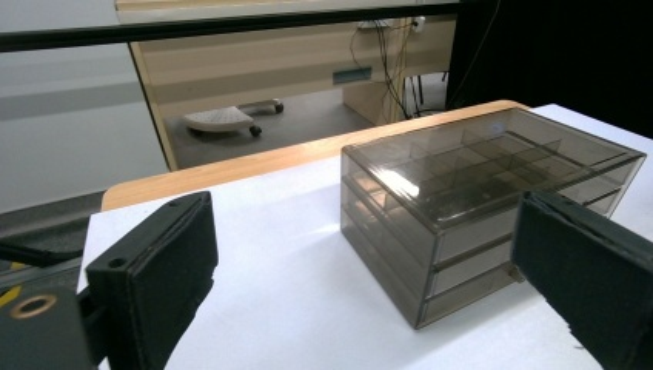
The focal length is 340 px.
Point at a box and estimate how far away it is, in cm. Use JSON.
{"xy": [436, 181], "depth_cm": 25.8}
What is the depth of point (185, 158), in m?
1.662
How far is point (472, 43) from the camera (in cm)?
143.8
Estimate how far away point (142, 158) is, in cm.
133.7
